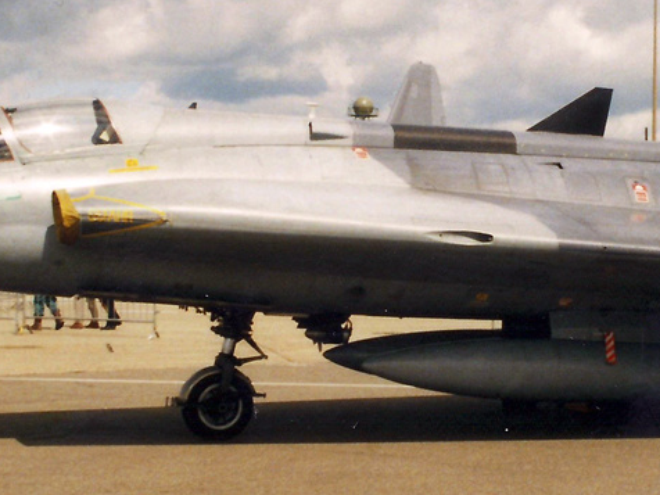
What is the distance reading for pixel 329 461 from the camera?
8551mm

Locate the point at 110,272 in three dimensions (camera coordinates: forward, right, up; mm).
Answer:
(9220, -1764, -199)

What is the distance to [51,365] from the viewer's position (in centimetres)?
1649

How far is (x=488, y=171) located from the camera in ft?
33.4

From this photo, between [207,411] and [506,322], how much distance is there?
10.6 feet

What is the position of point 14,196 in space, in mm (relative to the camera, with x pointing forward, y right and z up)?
(9081, -2481, 411)

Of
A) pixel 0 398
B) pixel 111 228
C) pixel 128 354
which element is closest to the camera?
pixel 111 228

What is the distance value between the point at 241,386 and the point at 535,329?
298 cm

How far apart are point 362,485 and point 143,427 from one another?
132 inches

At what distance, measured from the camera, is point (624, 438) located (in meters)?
9.73

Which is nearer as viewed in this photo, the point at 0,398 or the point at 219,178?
the point at 219,178

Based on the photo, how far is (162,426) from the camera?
10.4 m

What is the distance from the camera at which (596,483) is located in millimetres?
7613

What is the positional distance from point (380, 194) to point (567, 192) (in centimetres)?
194

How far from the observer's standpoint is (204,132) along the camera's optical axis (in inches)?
387

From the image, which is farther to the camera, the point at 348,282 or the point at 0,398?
the point at 0,398

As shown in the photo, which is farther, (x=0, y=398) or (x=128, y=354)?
(x=128, y=354)

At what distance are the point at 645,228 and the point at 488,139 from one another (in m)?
1.76

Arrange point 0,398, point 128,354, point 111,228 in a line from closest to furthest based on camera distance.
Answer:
point 111,228 < point 0,398 < point 128,354

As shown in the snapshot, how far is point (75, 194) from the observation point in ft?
29.7

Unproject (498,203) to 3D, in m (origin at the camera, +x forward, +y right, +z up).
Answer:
(9.68, 1.49, 0.39)

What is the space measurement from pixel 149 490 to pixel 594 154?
552 cm

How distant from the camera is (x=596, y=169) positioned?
10483mm
